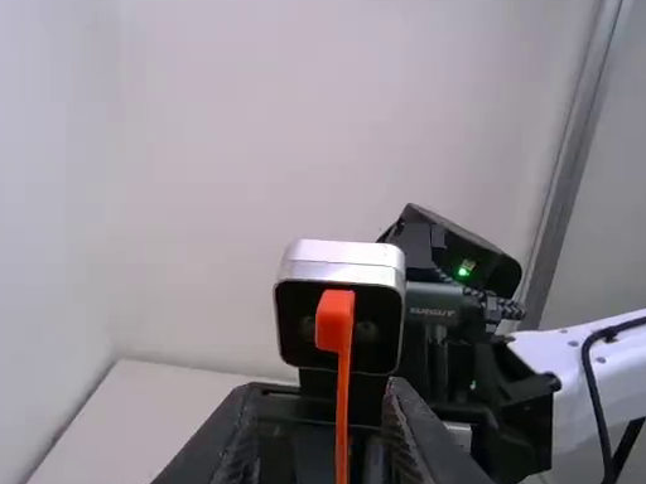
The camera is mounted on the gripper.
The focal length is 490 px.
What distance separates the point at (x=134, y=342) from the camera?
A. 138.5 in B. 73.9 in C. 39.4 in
C
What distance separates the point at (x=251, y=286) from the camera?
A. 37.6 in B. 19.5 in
A
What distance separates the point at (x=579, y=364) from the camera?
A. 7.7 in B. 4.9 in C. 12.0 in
C
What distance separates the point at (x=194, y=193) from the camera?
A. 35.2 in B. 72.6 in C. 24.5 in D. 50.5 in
A
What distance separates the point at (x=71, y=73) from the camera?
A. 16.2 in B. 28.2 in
B
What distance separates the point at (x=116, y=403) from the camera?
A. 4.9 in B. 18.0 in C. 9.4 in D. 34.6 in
D
